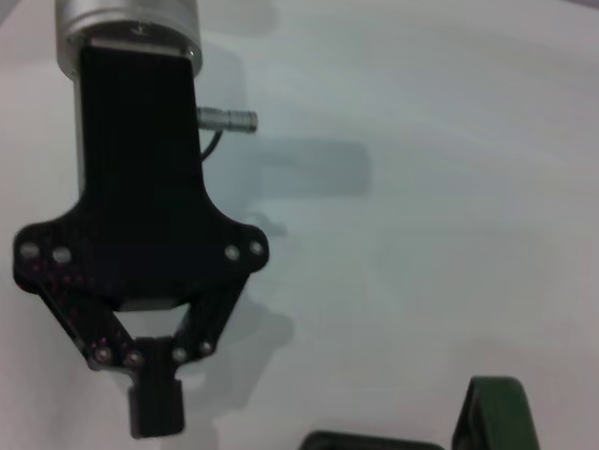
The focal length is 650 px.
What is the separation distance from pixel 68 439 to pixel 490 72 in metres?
0.43

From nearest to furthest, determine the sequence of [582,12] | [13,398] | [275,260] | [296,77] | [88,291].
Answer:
1. [88,291]
2. [13,398]
3. [275,260]
4. [296,77]
5. [582,12]

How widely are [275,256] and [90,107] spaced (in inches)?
6.04

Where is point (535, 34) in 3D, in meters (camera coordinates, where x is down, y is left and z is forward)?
(-0.175, -0.216, 0.607)

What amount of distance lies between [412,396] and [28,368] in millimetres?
186

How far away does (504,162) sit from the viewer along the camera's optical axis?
18.75 inches

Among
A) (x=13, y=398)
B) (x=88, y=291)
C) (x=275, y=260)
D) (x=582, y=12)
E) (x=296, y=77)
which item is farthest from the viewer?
(x=582, y=12)

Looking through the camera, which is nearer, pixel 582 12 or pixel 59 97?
pixel 59 97

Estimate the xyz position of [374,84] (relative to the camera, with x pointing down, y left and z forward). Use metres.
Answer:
(-0.107, -0.057, 0.501)

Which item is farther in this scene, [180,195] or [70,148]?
[70,148]

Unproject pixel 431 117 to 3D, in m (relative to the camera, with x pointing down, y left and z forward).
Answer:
(-0.080, -0.099, 0.491)

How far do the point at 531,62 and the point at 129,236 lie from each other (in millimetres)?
453

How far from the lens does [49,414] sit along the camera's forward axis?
28.9cm

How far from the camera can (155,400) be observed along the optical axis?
0.22 metres

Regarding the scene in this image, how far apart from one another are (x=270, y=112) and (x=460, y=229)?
0.15 metres

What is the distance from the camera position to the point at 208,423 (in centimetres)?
30.4

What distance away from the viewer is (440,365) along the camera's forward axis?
35.3 cm

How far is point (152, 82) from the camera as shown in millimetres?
264

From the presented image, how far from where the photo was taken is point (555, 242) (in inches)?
17.12

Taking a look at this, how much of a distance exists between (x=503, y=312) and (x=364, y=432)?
0.397 feet

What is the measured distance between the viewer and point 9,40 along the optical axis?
0.43 meters

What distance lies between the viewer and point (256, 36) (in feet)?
1.66

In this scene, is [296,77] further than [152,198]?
Yes
